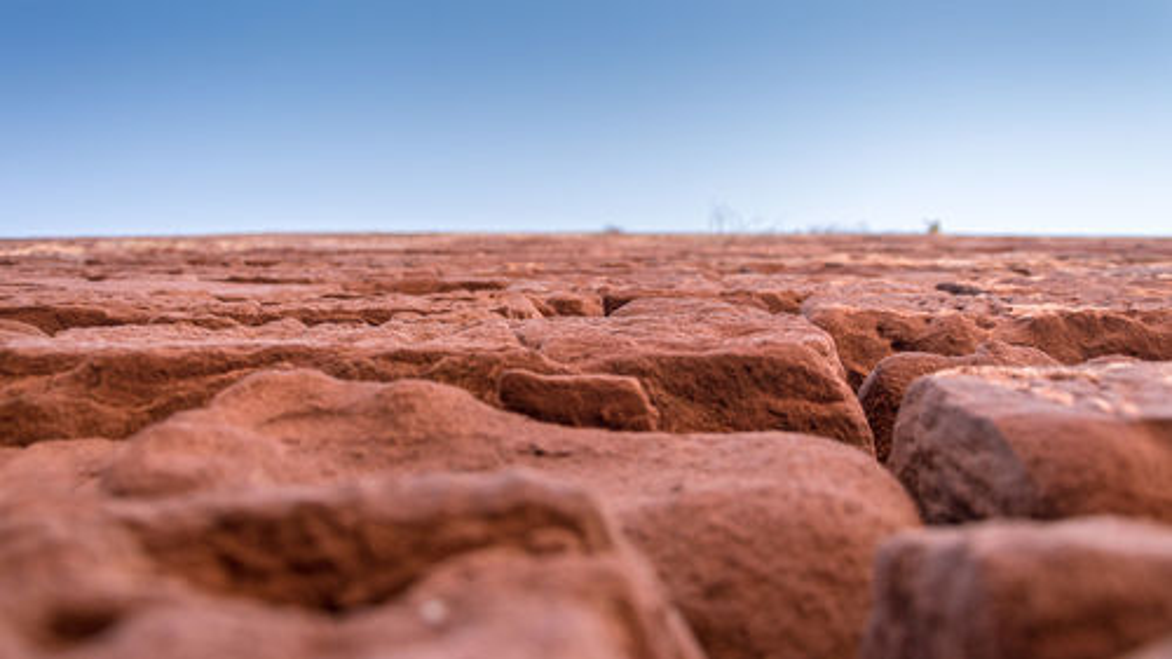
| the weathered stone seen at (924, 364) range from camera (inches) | 24.3 |
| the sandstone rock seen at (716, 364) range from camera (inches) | 22.4 |
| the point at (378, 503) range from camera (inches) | 12.6 |
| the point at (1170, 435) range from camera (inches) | 16.2 |
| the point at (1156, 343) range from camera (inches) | 29.8 |
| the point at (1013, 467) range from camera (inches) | 15.7 |
